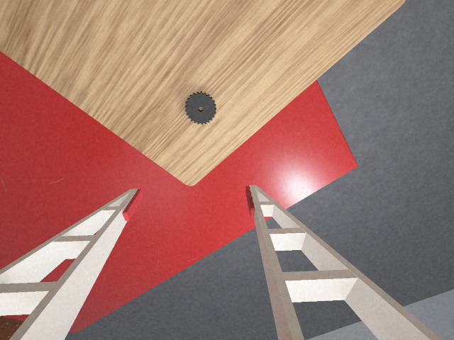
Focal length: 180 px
Estimate the camera's range to the gear located at (198,103). Use mm. Answer in a sentence.
As far as I can tell, the gear located at (198,103) is 283mm from the camera.

I wonder which is closer to the gripper fingertips, the point at (203,30) or the point at (118,164). Answer in a sentence.
Among the point at (203,30) and the point at (118,164), the end effector's fingertips are closer to the point at (203,30).

hmm, the point at (72,101)... left of my hand or right? Answer in a sentence.
To bring the tool in line with the point at (72,101), nudge it left.

Where does the gear located at (198,103) lie vertically with respect to the gripper's line of approach, according to the wrist camera? Use mm. Answer in a sentence.
Seen from the wrist camera, the gear located at (198,103) sits off the gripper axis vertically, at 11mm up.

After going 500mm forward, am I still short of the point at (72,101)?
No.

How far vertically does the point at (72,101) sit from the gripper's forward line, in the gripper's own frame? Use mm. Answer in a sentence.
In the wrist camera image, the vertical offset of the point at (72,101) from the gripper's pointing line is 14mm up.

